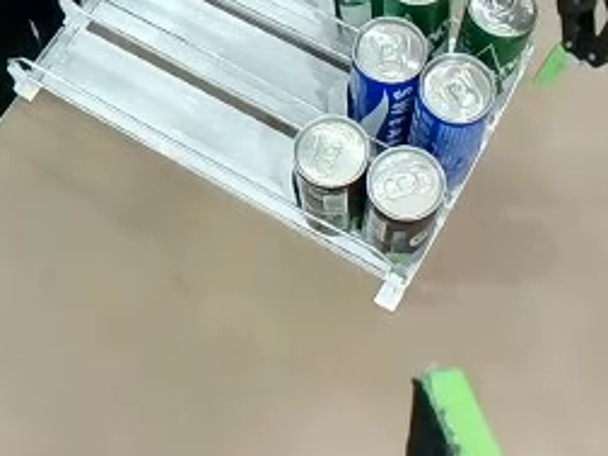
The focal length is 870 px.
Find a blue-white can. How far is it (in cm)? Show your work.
Pixel: (389, 44)
Edge pixels: (351, 73), (416, 88)
Size in pixels = sqrt((416 - 351)**2 + (88 - 73)**2) = 67 px
Actual size ~ 4.6 cm
Depth = focal length * actual size / size in pixels = 870 * 4.6 / 67 = 59.7 cm
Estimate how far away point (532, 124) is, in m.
0.683
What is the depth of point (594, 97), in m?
0.683
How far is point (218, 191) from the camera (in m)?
0.703
